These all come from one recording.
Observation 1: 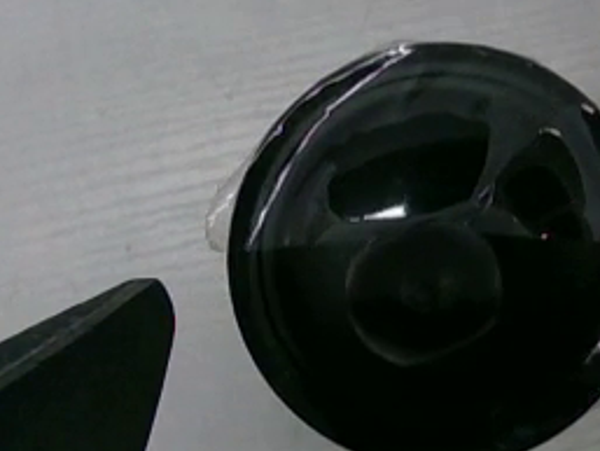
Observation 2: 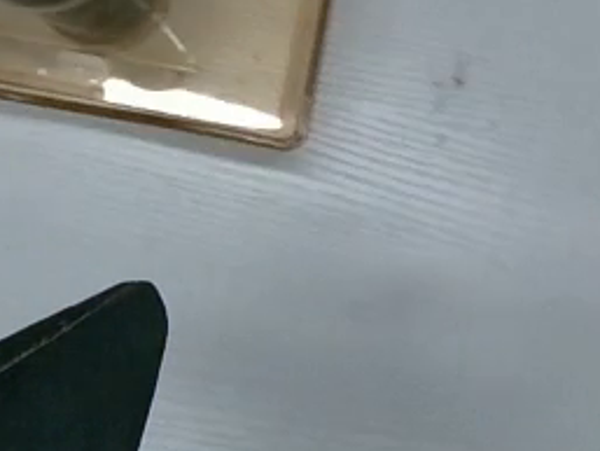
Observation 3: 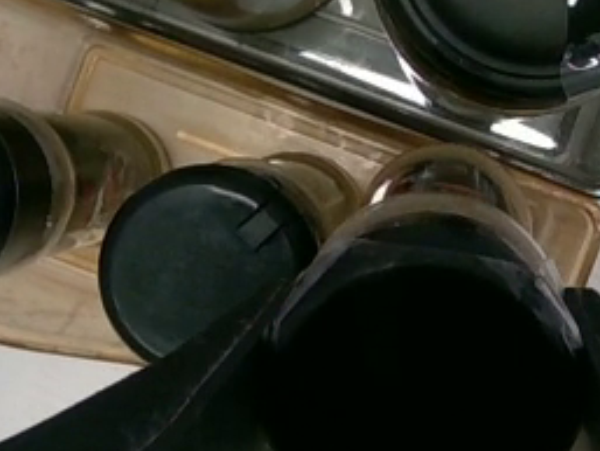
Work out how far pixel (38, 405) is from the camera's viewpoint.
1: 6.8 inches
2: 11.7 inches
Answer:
2
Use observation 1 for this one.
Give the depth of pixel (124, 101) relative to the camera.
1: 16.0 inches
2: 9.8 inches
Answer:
2
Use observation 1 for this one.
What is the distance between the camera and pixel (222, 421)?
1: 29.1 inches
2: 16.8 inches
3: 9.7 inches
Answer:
3
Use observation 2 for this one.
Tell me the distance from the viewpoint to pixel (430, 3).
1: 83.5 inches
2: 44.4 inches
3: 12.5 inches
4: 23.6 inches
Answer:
3
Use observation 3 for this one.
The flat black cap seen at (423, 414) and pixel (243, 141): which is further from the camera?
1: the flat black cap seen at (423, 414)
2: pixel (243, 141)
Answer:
2
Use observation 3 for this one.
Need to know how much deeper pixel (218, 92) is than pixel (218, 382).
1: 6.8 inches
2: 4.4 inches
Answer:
1
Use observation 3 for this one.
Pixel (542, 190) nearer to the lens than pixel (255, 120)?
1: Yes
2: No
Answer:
1
